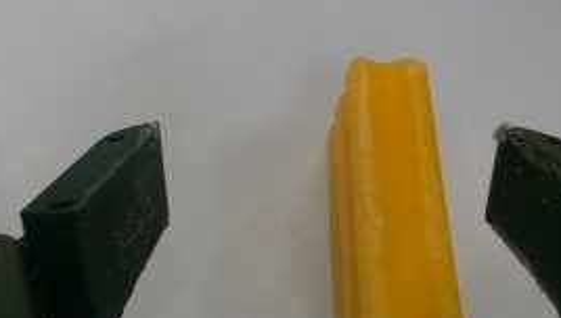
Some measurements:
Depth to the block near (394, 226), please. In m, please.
about 0.142 m

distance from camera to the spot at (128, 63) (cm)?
about 24.2 cm

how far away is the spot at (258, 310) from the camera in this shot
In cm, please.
about 19.6 cm

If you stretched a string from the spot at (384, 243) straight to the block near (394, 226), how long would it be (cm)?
about 0.7 cm

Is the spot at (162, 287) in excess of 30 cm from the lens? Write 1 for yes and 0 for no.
0

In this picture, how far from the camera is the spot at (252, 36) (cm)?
about 24.9 cm

